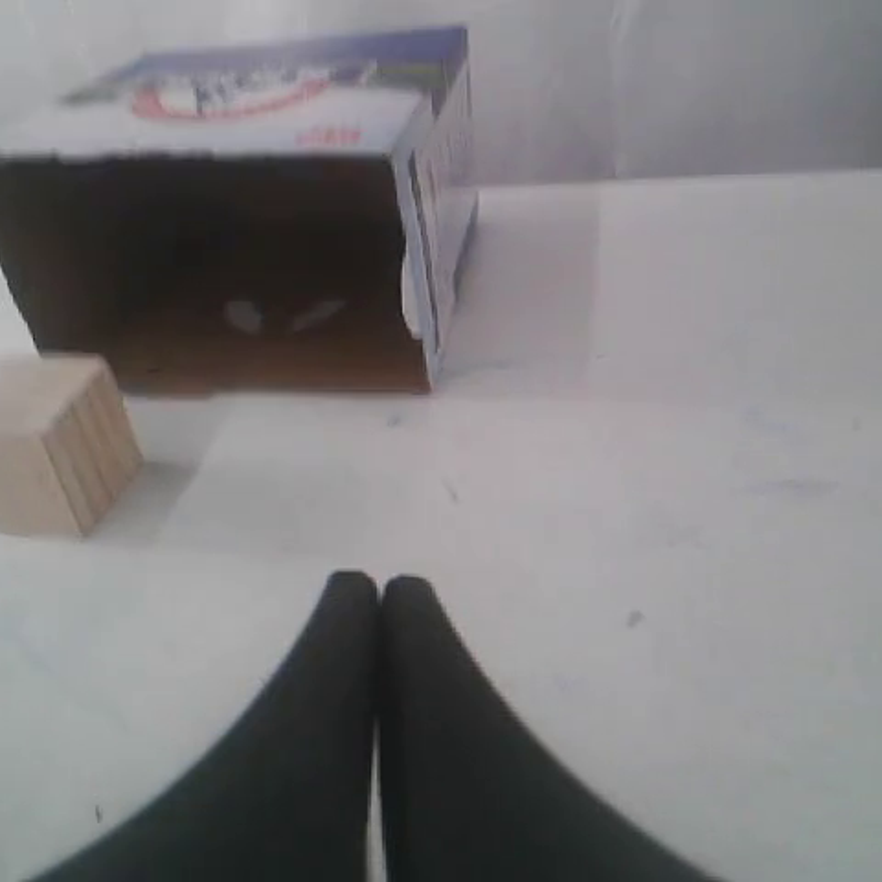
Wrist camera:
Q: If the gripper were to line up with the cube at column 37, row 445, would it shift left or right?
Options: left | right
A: left
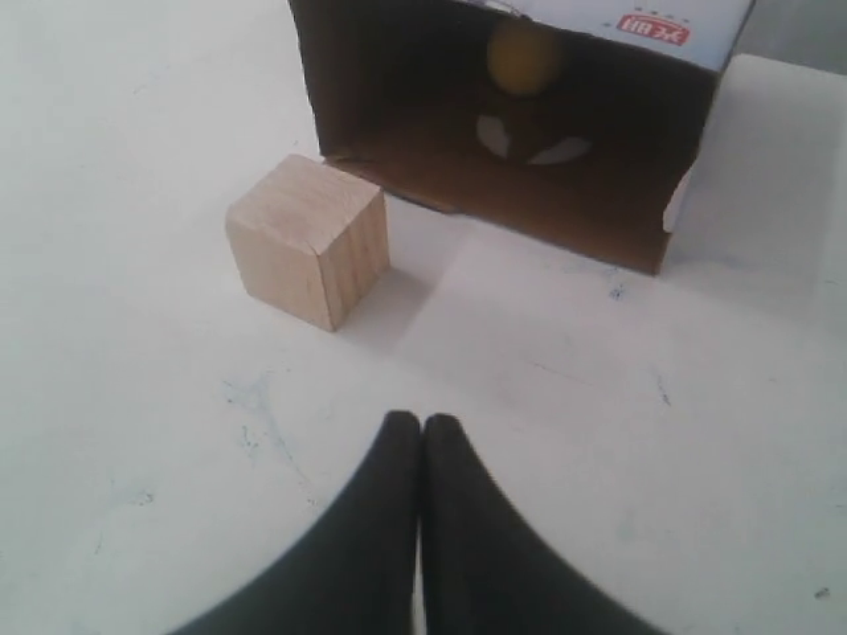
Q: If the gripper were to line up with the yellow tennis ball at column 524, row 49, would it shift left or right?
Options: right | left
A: right
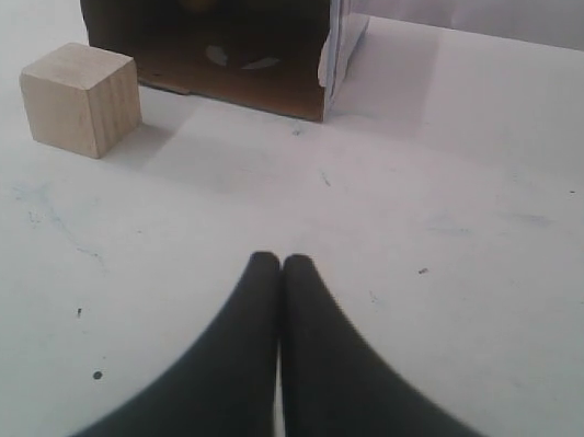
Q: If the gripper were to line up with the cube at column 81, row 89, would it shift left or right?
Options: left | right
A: left
